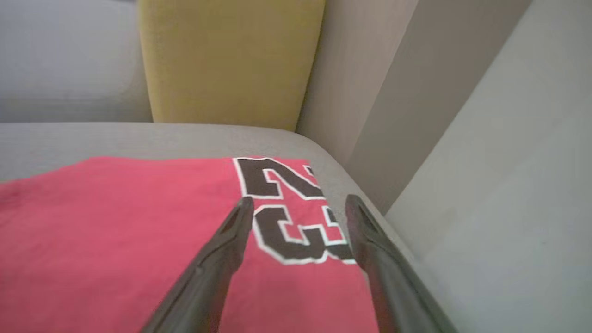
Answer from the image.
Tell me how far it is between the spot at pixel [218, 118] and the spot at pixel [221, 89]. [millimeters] Approx. 55 mm.
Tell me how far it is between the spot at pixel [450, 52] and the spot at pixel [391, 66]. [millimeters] Approx. 117 mm.
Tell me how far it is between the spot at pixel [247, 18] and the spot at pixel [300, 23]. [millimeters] Approx. 94 mm.
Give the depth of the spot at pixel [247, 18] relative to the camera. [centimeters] Approx. 35.2 cm.
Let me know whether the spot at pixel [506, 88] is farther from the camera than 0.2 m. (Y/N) Y.
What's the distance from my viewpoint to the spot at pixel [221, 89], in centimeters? Approx. 40.8 cm.
